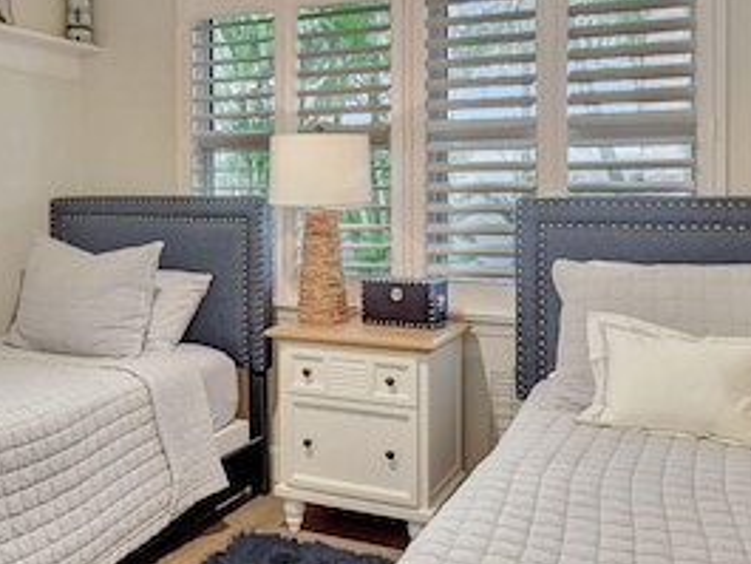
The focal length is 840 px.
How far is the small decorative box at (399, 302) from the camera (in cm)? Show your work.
Opposite edges: (360, 302), (448, 303)
Real size ≈ 31.2 cm
Size in the image = sqrt((448 - 360)^2 + (303 - 302)^2) = 88 px
Depth = focal length * real size / size in the image = 840 * 31.2 / 88 = 297.8 cm
